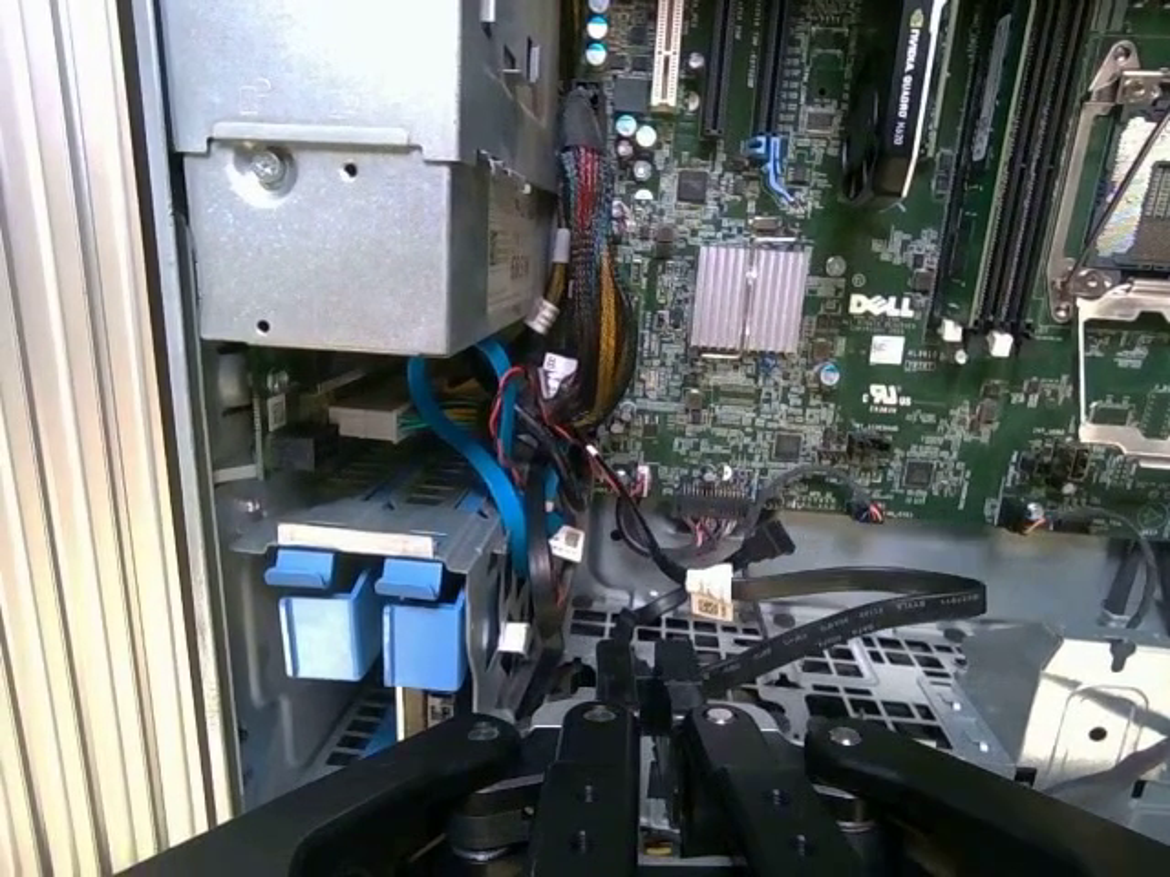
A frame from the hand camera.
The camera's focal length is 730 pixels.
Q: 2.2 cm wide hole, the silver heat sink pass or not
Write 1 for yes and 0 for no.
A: 0
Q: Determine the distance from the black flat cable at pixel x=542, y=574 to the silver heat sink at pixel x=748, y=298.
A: 14 cm
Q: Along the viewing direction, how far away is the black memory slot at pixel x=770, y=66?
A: 27 cm
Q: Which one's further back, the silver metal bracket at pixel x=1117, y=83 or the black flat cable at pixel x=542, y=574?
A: the silver metal bracket
